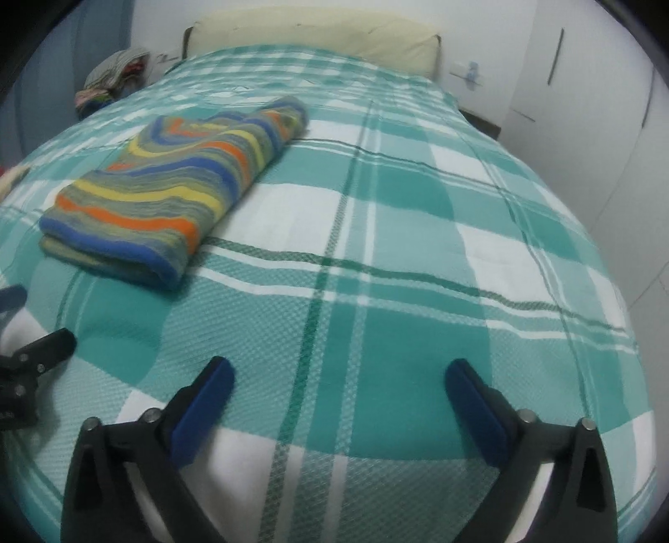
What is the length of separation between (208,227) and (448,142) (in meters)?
0.341

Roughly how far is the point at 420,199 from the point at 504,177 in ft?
0.594

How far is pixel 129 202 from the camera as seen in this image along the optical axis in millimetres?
129

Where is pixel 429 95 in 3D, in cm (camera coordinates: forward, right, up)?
(84.0, 40.2, 83.9)

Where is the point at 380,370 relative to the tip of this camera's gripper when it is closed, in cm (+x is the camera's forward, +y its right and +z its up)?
(-3.3, 1.6, 0.3)

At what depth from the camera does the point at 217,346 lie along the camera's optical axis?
91mm

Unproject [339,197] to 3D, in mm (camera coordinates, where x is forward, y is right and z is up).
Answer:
(171, 1, 62)

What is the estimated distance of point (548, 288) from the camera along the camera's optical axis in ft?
0.479

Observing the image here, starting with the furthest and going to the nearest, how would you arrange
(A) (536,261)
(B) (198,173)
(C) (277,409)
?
(A) (536,261)
(B) (198,173)
(C) (277,409)

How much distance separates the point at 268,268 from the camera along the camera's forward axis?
12.0 cm

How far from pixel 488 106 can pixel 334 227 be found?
6.370ft

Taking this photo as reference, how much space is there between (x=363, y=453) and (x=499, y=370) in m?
0.076

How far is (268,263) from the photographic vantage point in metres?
0.122

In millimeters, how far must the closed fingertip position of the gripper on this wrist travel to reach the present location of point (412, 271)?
59

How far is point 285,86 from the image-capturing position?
64.7 cm

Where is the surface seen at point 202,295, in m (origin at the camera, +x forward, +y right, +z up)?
(0.104, -0.061, -0.004)

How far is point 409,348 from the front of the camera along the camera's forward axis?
0.339ft

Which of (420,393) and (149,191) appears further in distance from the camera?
(149,191)

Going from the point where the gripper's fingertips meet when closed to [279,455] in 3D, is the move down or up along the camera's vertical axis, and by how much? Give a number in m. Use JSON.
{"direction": "down", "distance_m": 0.020}

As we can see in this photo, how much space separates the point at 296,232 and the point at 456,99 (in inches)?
73.40

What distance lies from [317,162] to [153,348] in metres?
0.189

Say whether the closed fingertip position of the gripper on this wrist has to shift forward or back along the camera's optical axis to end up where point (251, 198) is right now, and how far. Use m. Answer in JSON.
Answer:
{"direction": "forward", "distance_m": 0.028}

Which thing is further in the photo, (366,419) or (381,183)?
(381,183)

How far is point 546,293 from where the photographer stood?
5.61 inches

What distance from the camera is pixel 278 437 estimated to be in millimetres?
74

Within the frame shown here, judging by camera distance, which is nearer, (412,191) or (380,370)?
(380,370)

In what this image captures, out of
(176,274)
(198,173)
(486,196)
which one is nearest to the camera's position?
(176,274)
